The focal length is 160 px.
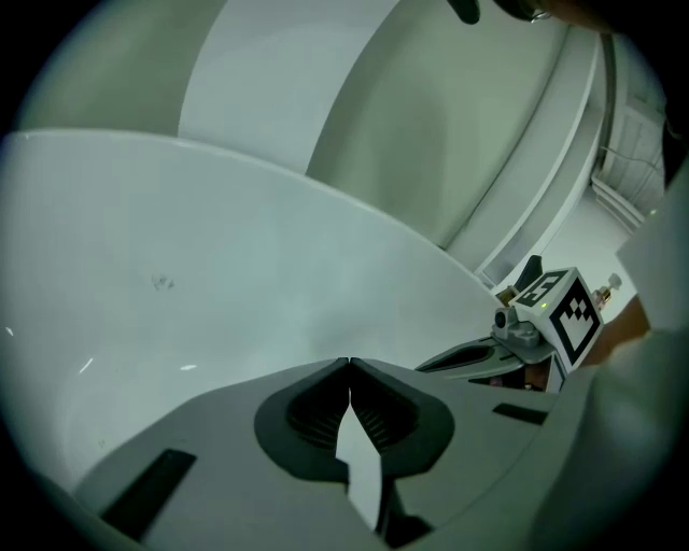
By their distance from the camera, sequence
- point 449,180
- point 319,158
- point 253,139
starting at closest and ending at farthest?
point 253,139 → point 319,158 → point 449,180

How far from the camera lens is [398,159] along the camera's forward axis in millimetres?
387

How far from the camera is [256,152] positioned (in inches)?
6.96

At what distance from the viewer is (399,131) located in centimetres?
32.9

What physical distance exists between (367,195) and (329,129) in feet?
0.670

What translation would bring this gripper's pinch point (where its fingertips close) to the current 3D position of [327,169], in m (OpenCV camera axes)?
(-0.053, -0.317, 0.249)

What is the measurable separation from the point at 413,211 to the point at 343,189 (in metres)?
0.281

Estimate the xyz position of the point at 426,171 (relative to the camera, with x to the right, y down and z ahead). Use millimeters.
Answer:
(257, -333, 434)

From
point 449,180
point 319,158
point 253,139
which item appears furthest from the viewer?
point 449,180

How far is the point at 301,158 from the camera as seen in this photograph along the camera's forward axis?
0.206 meters

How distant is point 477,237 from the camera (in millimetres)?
647

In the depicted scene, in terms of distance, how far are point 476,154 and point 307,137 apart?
638 mm

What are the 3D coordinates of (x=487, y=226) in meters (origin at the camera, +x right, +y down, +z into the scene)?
(0.664, -0.234, 0.607)

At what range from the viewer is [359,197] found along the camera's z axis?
0.440m

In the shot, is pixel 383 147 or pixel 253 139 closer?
pixel 253 139

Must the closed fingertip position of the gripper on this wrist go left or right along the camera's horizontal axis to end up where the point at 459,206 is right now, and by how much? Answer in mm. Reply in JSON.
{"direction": "right", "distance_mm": 476}

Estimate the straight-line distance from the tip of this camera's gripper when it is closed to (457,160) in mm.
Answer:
666

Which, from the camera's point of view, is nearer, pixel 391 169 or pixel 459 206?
pixel 391 169

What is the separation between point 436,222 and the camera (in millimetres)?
615

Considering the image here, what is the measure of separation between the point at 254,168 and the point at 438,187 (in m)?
0.577

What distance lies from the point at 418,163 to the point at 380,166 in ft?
0.426

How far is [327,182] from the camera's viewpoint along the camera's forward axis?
38.2 cm

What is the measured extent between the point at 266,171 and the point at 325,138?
22.0 centimetres

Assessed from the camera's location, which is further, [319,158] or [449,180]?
[449,180]

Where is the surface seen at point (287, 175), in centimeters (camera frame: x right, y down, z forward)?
(-8.0, -13.8, 19.7)

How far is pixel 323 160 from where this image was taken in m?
0.339
